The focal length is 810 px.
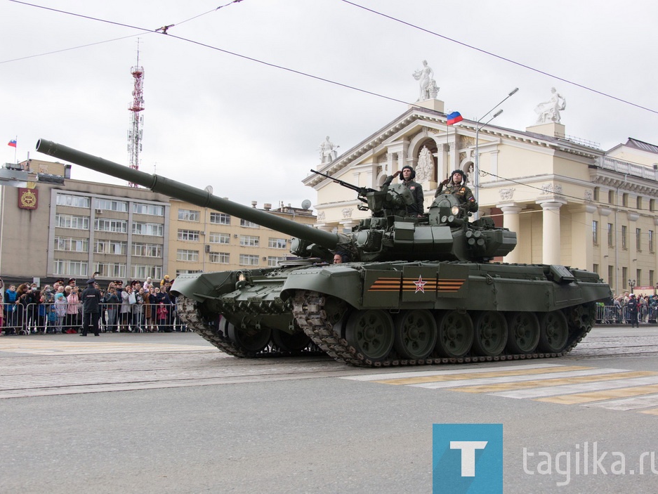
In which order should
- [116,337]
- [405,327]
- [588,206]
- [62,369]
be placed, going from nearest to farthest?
1. [62,369]
2. [405,327]
3. [116,337]
4. [588,206]

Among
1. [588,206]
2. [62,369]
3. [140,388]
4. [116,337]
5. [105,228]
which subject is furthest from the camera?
[105,228]

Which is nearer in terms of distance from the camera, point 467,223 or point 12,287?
point 467,223

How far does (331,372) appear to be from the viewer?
1164 cm

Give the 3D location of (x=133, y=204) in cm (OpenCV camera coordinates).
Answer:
(-1840, -396, 7646)

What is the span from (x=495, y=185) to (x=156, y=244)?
119 ft

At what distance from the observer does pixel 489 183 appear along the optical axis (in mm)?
56336

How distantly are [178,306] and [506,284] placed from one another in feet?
18.9

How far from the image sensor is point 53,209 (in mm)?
71511

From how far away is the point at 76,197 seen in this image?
2884 inches

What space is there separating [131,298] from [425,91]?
41.0m

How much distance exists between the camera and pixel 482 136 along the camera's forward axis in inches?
2225

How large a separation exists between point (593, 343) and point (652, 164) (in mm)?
53369

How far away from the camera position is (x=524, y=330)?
604 inches

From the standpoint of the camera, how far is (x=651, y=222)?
201ft

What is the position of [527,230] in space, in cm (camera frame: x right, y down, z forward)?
(1447, -118, 5956)

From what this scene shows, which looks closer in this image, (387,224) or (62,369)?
(62,369)

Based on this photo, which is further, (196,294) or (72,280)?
(72,280)

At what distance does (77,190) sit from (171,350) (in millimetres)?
61190

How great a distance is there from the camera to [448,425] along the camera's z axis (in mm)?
7088

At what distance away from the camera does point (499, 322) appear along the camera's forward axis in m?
14.8

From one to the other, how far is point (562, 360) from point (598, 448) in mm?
8501

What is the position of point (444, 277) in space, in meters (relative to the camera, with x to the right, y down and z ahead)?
(1.86, 0.50, 13.17)
